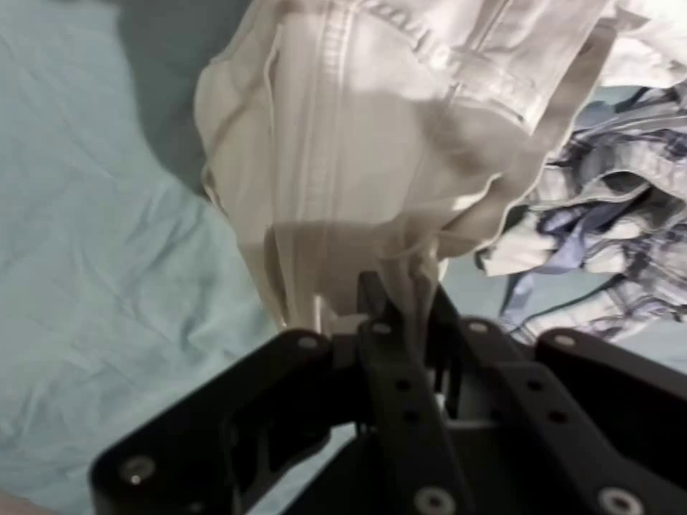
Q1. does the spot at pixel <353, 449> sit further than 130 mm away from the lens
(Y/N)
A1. N.

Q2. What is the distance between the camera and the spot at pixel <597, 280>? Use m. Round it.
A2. 0.63 m.

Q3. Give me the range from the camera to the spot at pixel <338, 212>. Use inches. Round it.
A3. 7 in.

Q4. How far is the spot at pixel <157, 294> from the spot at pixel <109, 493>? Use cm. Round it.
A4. 47 cm.

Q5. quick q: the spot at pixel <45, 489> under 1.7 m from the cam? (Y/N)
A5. Y.

